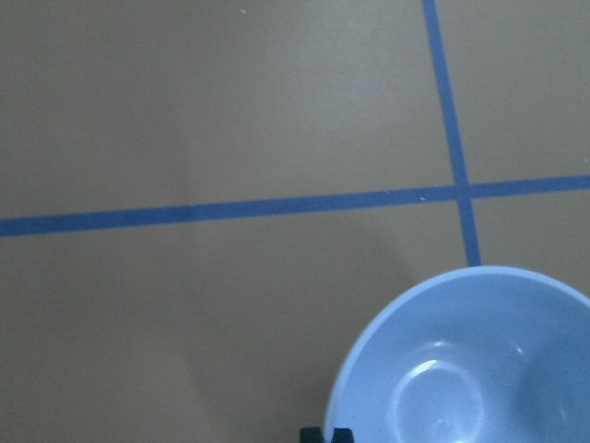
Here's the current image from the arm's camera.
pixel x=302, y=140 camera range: 26 cm.
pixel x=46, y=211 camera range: 23 cm.
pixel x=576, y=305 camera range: 18 cm.
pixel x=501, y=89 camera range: 29 cm.
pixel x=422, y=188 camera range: 27 cm.
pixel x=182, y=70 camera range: 26 cm.
